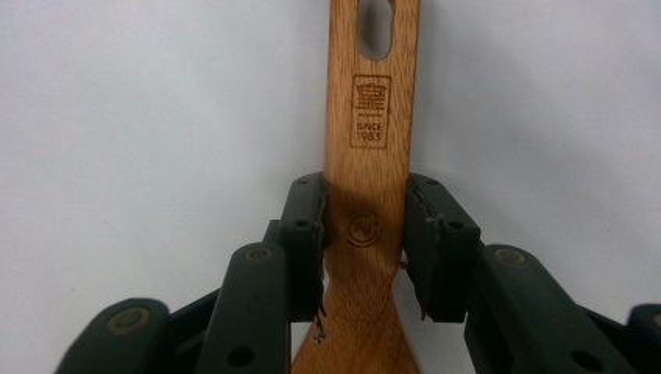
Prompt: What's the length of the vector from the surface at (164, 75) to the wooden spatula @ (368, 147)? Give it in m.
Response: 0.077 metres

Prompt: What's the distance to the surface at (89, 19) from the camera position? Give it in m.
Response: 0.111 metres

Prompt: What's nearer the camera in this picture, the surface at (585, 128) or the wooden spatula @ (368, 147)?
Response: The wooden spatula @ (368, 147)

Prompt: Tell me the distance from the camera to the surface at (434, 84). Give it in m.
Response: 0.115 metres

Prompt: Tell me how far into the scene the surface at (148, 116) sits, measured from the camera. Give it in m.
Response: 0.115 metres

